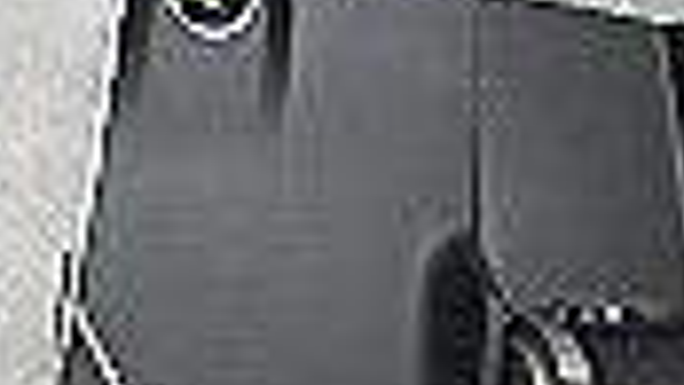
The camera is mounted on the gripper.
Is pixel [514, 326] nearer the camera than pixel [294, 19], or is it the reverse?
=> Pixel [514, 326].
I'm trying to figure out if pixel [538, 341] or pixel [342, 200] is closer to the camera. Which?
=> Pixel [538, 341].
Quick check: how far is pixel [514, 326] from pixel [294, 19]?
=> Approx. 0.230 m.
which is deeper pixel [27, 326] or pixel [428, 231]
=> Pixel [27, 326].
